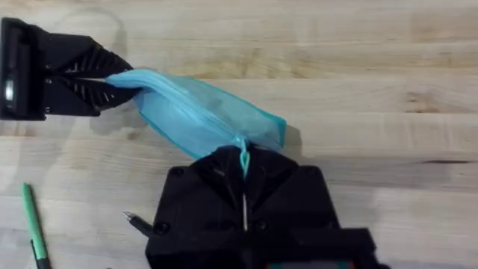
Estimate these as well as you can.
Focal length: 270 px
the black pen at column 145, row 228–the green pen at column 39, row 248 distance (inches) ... 6.3
